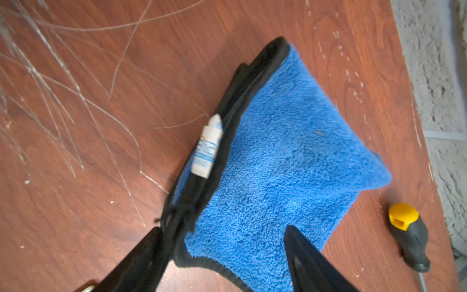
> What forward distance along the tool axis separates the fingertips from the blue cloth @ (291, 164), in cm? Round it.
5 cm.
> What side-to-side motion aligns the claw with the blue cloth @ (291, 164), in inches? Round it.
Right: 2 in.
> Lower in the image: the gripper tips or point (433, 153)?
The gripper tips.
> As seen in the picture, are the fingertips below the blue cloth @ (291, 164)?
Yes.
